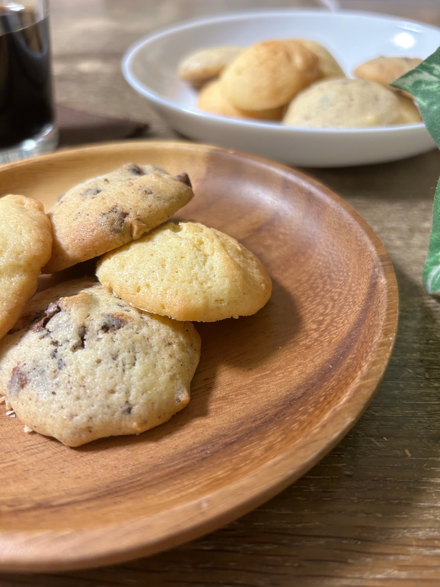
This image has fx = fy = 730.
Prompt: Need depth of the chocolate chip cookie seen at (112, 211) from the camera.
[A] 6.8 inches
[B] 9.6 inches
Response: B

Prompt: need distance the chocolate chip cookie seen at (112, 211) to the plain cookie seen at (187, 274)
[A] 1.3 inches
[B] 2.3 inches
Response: A

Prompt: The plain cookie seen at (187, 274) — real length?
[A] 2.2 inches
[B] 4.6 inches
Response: A

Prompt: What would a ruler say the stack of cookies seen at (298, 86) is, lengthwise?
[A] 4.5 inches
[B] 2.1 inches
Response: A

